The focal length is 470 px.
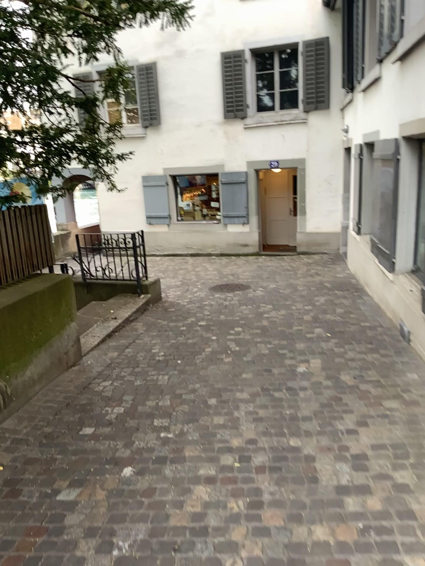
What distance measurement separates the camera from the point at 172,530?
225 cm

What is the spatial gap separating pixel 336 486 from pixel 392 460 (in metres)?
0.41

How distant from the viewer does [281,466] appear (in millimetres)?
2699

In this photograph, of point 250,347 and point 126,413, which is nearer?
point 126,413

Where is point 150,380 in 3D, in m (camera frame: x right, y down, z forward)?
(-0.54, 0.92, 4.18)

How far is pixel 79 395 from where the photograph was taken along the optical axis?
12.9 feet

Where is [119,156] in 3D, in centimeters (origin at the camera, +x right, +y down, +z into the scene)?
(-83, -108, 423)

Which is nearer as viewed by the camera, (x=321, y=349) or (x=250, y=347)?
(x=321, y=349)

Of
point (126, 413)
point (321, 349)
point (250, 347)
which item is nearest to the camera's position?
point (126, 413)

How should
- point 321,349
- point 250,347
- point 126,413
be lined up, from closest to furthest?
point 126,413
point 321,349
point 250,347

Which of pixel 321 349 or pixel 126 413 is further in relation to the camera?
pixel 321 349

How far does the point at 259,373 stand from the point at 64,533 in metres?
2.19

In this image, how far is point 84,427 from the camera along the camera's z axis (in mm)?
3389

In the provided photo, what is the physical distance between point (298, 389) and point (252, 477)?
121cm

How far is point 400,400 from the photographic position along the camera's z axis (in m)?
3.38

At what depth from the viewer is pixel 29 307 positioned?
387 centimetres

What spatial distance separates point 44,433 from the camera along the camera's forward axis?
3.33 metres

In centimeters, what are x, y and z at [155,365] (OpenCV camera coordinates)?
(-55, 86, 457)

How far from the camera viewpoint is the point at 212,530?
2230mm

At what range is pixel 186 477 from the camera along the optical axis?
2662mm

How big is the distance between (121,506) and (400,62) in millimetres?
4281

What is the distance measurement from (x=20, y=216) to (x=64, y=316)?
41.3 inches

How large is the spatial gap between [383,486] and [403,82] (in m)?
3.57
